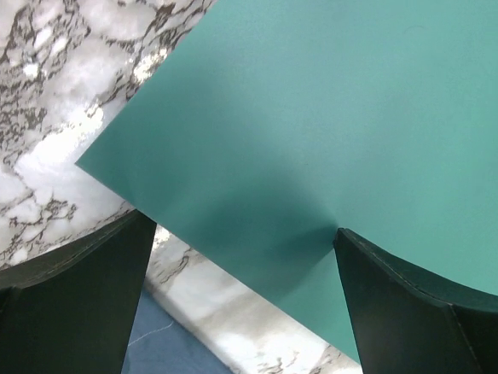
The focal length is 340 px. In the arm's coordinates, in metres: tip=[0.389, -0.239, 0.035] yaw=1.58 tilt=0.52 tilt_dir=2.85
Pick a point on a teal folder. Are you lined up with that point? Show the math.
Teal folder: at (315, 110)
Where the gripper would land: (240, 234)
Offset right in the picture: about 0.033 m
Offset up in the picture: about 0.053 m
Picture right, in the arm's axes = (cos(yaw), sin(yaw)) = (cos(1.58), sin(1.58)) = (-0.009, 1.000)
Picture up, in the arm's axes = (-sin(yaw), cos(yaw)) = (-1.000, -0.009)
Move = offset right * picture right + offset up * picture up = 0.033 * (-0.009, 1.000) + 0.053 * (-1.000, -0.009) = (-0.053, 0.033) m
Target = tip + move = (0.389, -0.239) + (-0.053, 0.033) = (0.336, -0.206) m
Length of the move = sqrt((-0.053)^2 + 0.033^2) = 0.062 m
Lined up (within 0.02 m)? 0.062 >= 0.02, so no
